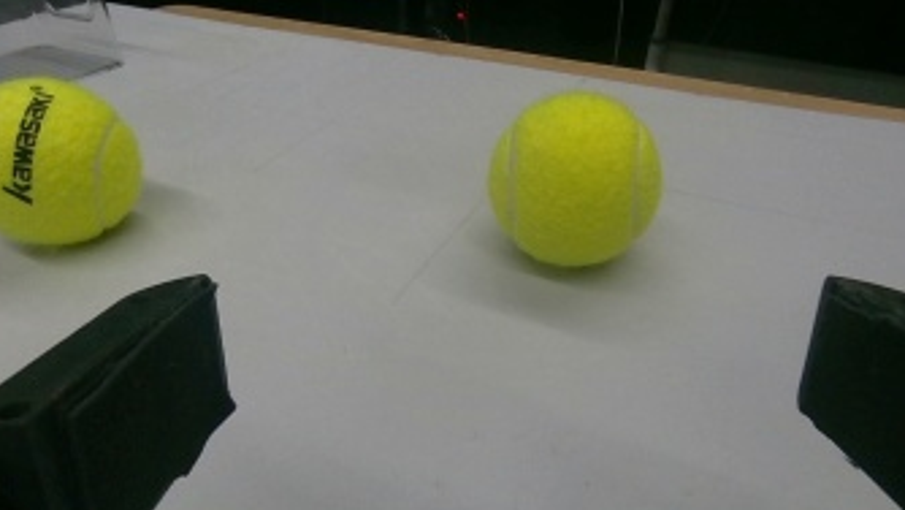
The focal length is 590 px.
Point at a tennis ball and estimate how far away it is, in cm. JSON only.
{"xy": [41, 150], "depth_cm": 21.0}
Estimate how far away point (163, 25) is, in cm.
51.8
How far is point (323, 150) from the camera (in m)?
0.324
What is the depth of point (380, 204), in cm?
27.7
